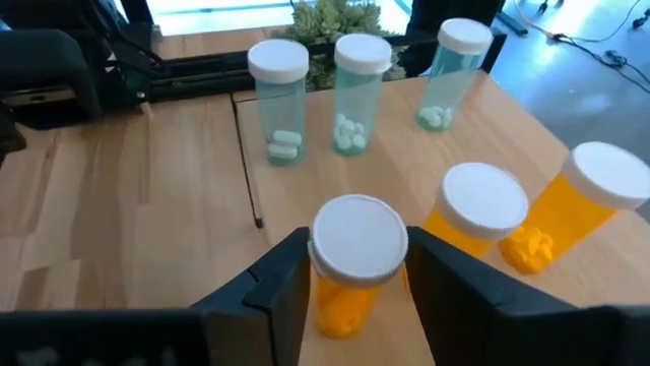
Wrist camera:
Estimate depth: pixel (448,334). About 0.076 m.
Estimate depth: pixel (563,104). About 1.977 m.
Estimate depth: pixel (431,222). About 0.114 m.
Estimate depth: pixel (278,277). About 0.070 m.
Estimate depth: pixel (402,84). About 0.240 m.
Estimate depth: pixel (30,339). About 0.035 m.
